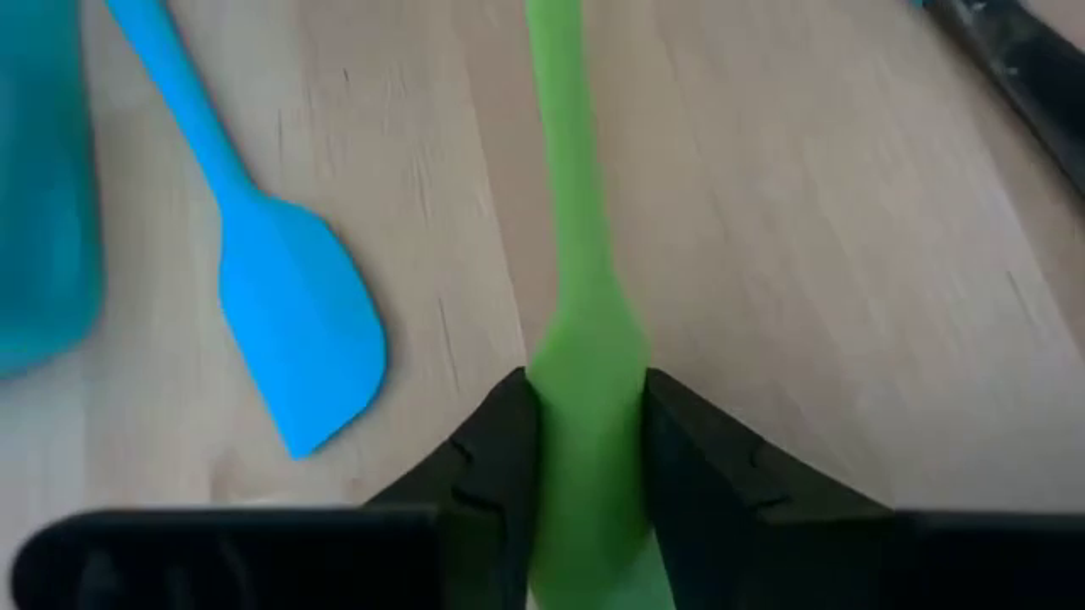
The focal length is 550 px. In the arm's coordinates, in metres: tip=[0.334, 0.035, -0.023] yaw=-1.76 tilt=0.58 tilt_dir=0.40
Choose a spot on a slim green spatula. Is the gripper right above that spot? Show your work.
Slim green spatula: pixel (597, 566)
Going straight down, the gripper lands at: (593, 396)
Offset right in the picture ≈ 0.005 m
Offset up in the picture ≈ -0.027 m
Picture right, in the arm's axes = (cos(yaw), sin(yaw)) = (cos(-1.76), sin(-1.76)) = (-0.188, -0.982)
Picture up, in the arm's axes = (-sin(yaw), cos(yaw)) = (0.982, -0.188)
Move = offset right × picture right + offset up × picture up = 0.005 × (-0.188, -0.982) + (-0.027) × (0.982, -0.188) = (-0.027, 0.000) m
New position = tip + move = (0.334, 0.035) + (-0.027, 0.000) = (0.307, 0.035) m
Distance to move = √((-0.027)² + 0.000²) = 0.027 m
Lined up (within 0.02 m)? 0.027 ≥ 0.02, so no
